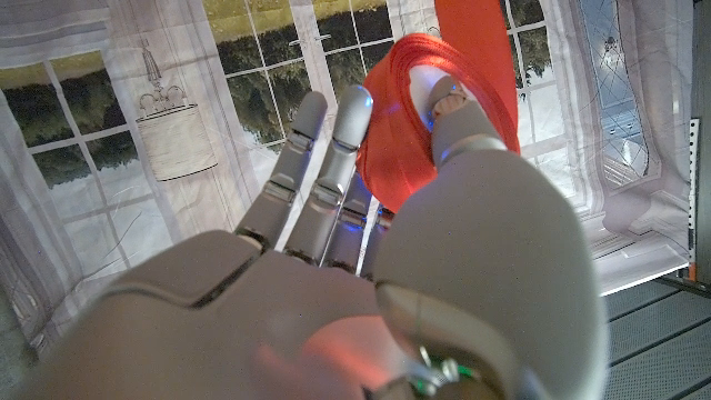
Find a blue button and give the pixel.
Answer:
blue button not visible
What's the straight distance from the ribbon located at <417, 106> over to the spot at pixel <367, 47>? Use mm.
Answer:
478 mm
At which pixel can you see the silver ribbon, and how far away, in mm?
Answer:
silver ribbon not found
